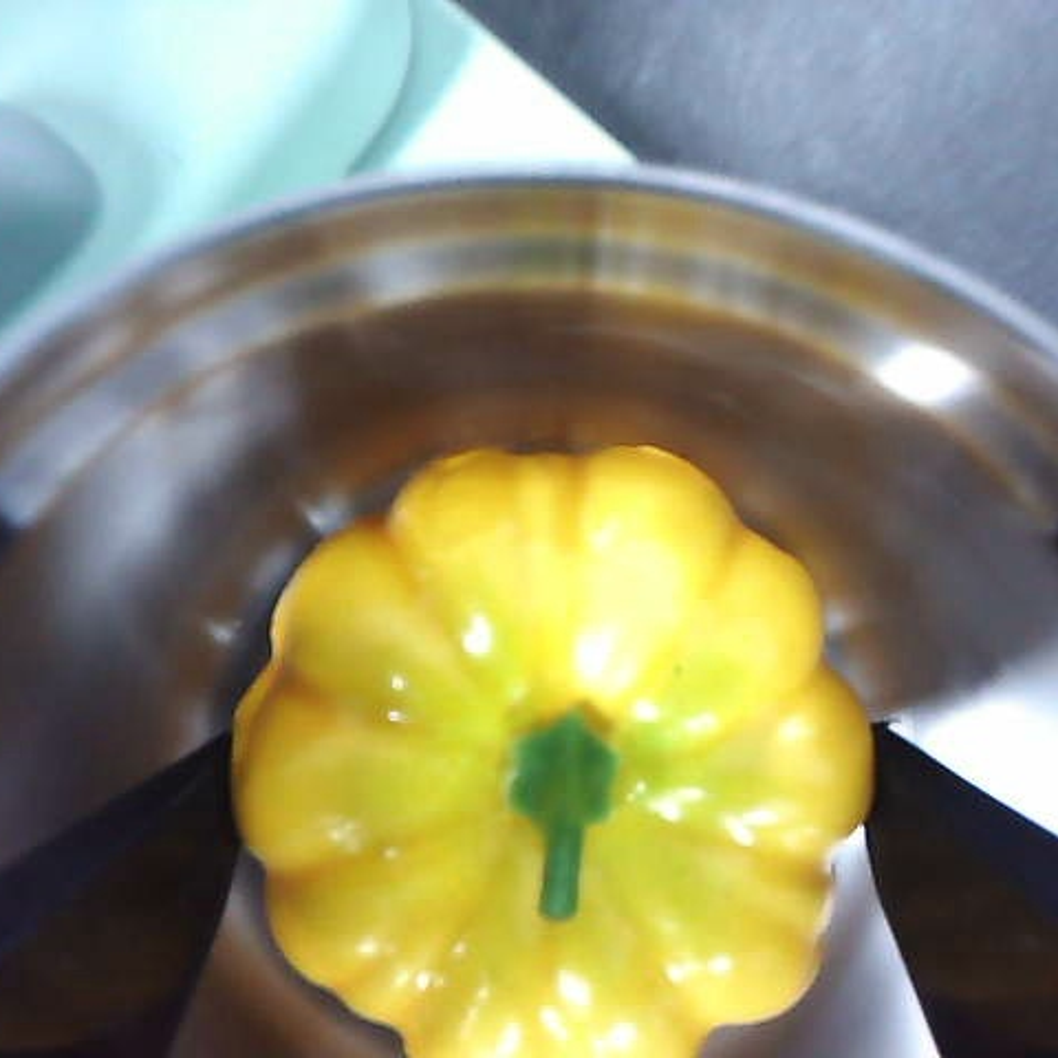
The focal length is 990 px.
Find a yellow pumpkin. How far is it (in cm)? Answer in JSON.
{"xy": [554, 730], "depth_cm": 9.8}
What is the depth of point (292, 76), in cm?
14.2
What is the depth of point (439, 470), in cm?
10.8
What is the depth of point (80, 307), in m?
0.10
